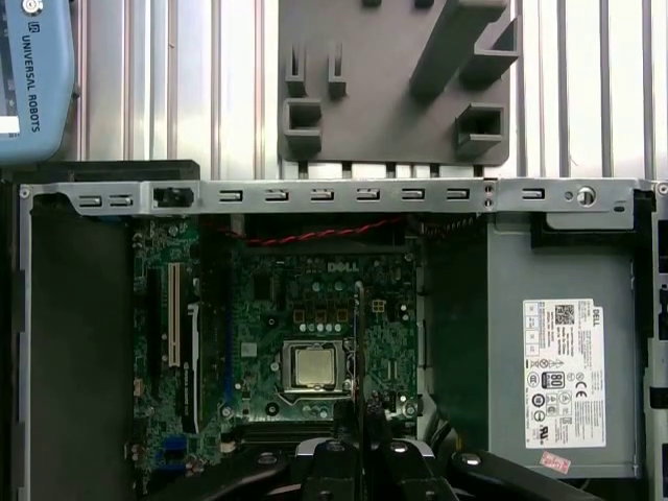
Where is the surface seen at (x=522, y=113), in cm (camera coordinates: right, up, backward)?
(17.3, 13.0, -37.4)

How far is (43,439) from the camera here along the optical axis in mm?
239

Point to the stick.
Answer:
(358, 334)

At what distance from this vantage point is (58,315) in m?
0.255

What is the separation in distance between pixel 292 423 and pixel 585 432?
22.2cm

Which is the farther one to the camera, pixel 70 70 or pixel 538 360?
pixel 70 70

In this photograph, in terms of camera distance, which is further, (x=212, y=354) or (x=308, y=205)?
(x=212, y=354)

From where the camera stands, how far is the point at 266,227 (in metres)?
0.216

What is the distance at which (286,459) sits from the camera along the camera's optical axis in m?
0.105

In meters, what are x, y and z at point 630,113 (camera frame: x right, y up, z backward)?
(0.272, 0.130, -0.373)

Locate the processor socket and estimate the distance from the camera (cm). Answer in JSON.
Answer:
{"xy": [314, 368], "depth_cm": 34.9}

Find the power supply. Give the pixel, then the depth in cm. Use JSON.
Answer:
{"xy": [564, 354], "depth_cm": 21.4}

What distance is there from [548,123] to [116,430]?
453mm

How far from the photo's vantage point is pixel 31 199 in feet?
0.673

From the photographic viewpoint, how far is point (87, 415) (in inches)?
11.36

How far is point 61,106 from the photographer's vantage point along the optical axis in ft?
1.104

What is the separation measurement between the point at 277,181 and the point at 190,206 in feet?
0.143

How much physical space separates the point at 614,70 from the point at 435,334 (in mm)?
295

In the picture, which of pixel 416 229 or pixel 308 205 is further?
pixel 416 229

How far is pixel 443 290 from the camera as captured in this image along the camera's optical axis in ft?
0.993
